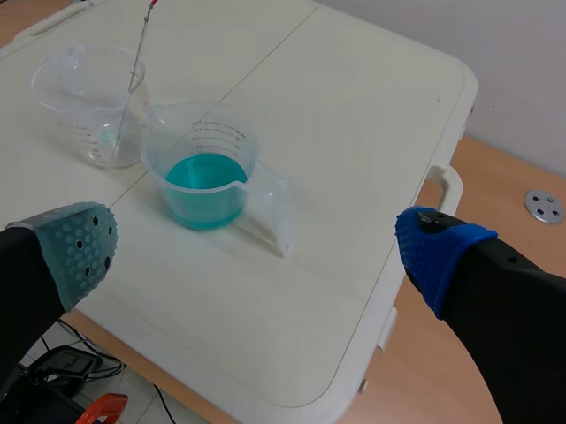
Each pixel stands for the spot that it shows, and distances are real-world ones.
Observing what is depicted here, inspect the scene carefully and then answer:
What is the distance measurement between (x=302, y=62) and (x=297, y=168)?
18.4cm

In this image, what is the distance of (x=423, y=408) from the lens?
45.2cm

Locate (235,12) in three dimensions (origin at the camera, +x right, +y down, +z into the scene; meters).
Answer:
(-0.080, -0.300, 0.521)

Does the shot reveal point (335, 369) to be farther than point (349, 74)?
No

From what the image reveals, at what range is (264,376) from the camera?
0.910ft

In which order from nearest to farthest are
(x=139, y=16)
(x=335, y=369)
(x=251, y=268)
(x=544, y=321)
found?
(x=544, y=321) → (x=335, y=369) → (x=251, y=268) → (x=139, y=16)

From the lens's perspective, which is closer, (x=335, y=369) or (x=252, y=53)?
(x=335, y=369)

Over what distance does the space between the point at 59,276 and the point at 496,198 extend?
0.743 metres

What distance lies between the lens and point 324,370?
0.285 meters

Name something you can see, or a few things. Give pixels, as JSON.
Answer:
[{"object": "blue beaker", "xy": [205, 172]}]

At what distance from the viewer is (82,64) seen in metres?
0.331

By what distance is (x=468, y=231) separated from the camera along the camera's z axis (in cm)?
8.5

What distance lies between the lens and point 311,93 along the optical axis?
1.477 ft

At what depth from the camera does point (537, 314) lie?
0.064 metres

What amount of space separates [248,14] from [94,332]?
47.6 centimetres

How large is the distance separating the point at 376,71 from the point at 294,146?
0.190 meters

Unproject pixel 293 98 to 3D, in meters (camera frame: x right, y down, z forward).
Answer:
(0.006, -0.142, 0.442)

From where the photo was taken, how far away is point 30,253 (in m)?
0.079
